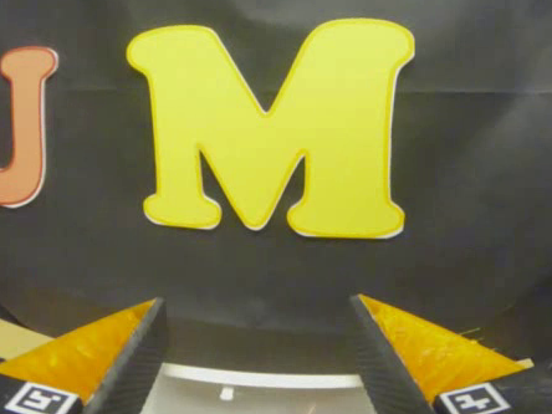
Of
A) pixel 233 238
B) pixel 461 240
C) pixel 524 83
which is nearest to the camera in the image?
pixel 524 83

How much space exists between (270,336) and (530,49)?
566 mm

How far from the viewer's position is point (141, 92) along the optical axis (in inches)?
18.76

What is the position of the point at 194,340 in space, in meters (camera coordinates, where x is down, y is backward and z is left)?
(0.251, -0.608, 0.127)

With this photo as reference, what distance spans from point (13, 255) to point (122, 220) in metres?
0.276

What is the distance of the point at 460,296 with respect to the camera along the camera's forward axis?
1.654ft

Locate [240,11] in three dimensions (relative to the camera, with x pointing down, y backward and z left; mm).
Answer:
(-260, -419, 41)

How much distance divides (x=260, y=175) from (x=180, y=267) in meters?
0.199

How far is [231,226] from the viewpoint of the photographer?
523 millimetres

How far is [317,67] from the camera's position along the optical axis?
429mm

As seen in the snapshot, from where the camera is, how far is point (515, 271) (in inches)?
18.60

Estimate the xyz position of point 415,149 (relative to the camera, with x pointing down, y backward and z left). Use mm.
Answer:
(-71, -444, -165)

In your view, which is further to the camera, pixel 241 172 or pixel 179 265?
pixel 179 265

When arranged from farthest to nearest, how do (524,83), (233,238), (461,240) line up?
(233,238), (461,240), (524,83)

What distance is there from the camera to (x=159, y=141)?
0.494 m

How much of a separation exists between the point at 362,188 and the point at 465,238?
15.7cm

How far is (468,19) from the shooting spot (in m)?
0.375

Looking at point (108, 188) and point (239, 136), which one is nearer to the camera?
point (239, 136)

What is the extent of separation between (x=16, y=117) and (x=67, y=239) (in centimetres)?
23.5

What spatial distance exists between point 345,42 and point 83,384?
17.27 inches

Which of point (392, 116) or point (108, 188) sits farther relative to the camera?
point (108, 188)

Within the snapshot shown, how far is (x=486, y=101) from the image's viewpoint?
405 millimetres

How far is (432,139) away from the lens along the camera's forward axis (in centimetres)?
43.6
